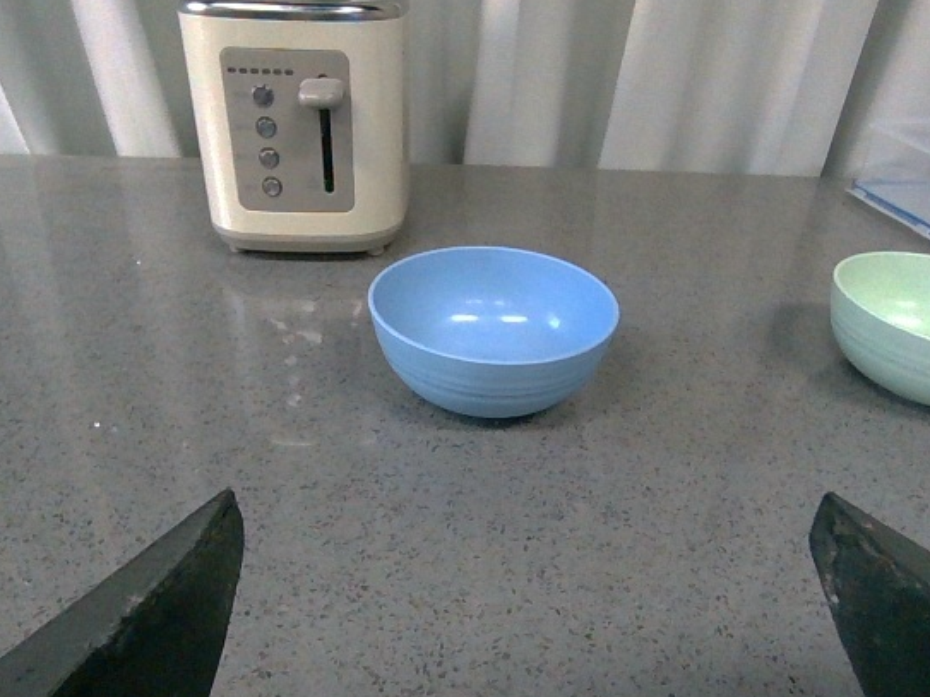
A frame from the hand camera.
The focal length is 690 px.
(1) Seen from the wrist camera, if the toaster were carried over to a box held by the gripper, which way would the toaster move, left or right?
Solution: Right.
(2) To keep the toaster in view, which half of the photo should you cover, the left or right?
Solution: Right.
